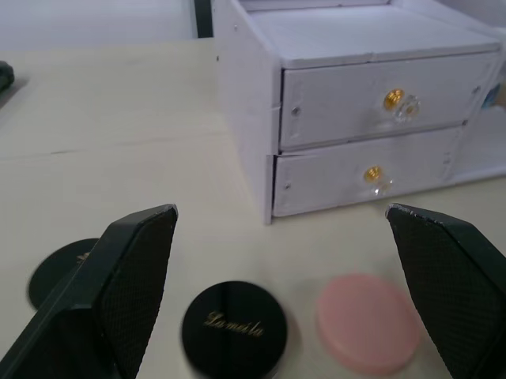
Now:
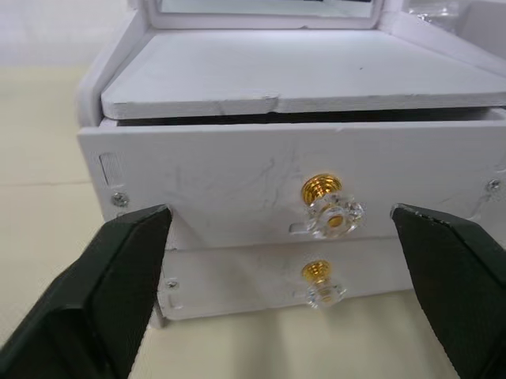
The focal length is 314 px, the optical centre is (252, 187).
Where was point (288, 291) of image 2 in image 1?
[355, 188]
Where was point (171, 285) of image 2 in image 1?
[286, 186]
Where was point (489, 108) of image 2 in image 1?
[481, 53]
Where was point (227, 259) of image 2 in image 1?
[325, 163]
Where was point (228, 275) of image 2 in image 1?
[323, 176]
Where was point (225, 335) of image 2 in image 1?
[315, 223]
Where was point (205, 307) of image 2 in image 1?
[303, 204]
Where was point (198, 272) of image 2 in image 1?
[305, 174]
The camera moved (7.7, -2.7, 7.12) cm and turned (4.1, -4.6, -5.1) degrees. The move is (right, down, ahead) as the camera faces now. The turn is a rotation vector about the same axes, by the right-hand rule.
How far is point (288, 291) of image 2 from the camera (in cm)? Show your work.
Match in image 1: (355, 188)
Lens distortion: small
Without the rotation = (355, 188) rotated by (-4.1, 4.6, 5.1) degrees = (383, 222)
Parallax in x = 383 - 288 = 95 px
Pixels from centre = 383 - 252 = 131 px
Depth = (focal length · move right - pixels from centre · move ahead) / parallax = (314 · 7.7 - 131 · 7.12) / 95 = (2417.8 - 932.72) / 95 = 1485.08 / 95 = 15.6 cm
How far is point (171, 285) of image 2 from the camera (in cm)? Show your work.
Match in image 1: (286, 186)
Lens distortion: small
Without the rotation = (286, 186) rotated by (-4.1, 4.6, 5.1) degrees = (311, 213)
Parallax in x = 311 - 171 = 140 px
Pixels from centre = 311 - 252 = 59 px
Depth = (focal length · move right - pixels from centre · move ahead) / parallax = (314 · 7.7 - 59 · 7.12) / 140 = (2417.8 - 420.08) / 140 = 1997.72 / 140 = 14.3 cm
